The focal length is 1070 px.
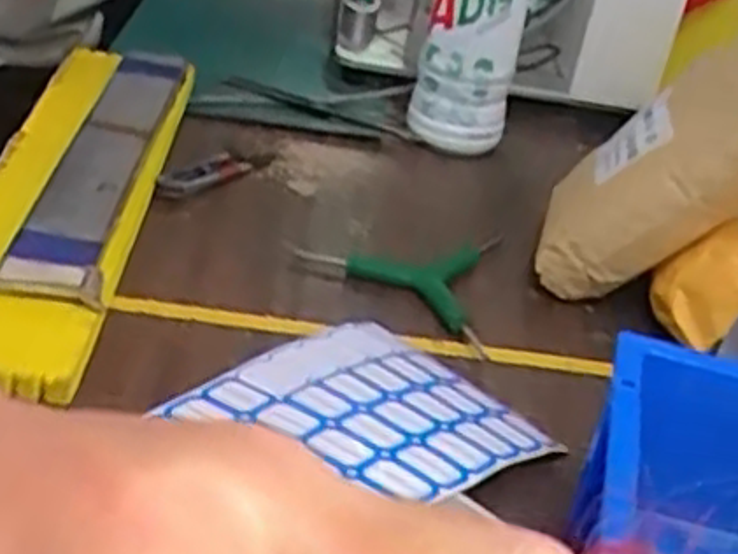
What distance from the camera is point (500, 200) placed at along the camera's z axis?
72.4 cm

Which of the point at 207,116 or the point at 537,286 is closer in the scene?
the point at 537,286

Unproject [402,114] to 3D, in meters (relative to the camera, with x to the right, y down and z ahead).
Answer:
(0.024, -0.116, 0.771)

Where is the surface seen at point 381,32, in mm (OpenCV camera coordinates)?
(10, -198, 870)

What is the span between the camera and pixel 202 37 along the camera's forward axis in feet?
2.902

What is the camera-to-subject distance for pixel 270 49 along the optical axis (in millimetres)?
872

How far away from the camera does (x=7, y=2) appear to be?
86.6cm

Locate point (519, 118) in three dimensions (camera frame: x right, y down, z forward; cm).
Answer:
(11.5, -12.1, 81.5)

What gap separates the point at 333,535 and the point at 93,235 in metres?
0.430

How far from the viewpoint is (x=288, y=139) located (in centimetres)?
69.5

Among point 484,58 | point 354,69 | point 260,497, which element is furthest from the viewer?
point 354,69

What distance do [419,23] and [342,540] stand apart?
0.723m

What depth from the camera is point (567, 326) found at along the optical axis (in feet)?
1.957

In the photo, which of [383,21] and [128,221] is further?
[383,21]

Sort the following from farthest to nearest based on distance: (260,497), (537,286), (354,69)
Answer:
(354,69)
(537,286)
(260,497)

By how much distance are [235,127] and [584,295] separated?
0.272 m

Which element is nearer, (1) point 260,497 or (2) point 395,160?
(1) point 260,497

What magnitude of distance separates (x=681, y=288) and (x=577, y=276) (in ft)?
0.178

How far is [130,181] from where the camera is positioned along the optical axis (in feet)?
1.829

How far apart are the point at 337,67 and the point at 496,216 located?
0.621 ft

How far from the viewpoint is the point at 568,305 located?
1.937ft

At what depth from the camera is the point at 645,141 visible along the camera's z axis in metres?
0.591

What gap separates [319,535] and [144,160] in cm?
48.0
